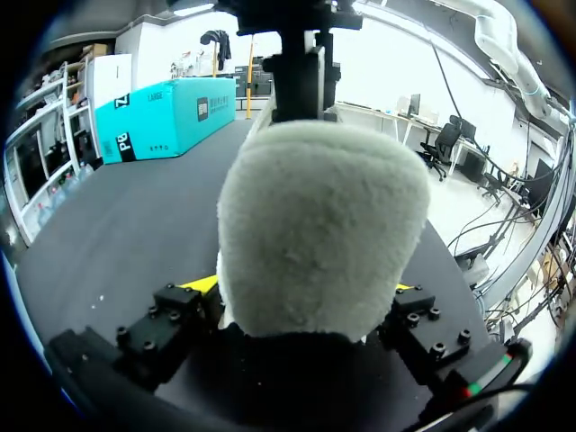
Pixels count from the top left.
| the point at (198, 97) behind the point at (149, 271) (depth) | 208 millimetres |
| the point at (177, 154) depth (from camera) | 310 millimetres |
| extra camera distance the point at (236, 68) compared to the point at (362, 312) | 1997 millimetres |
| distant one of the point at (351, 105), the point at (157, 215) | the point at (351, 105) |
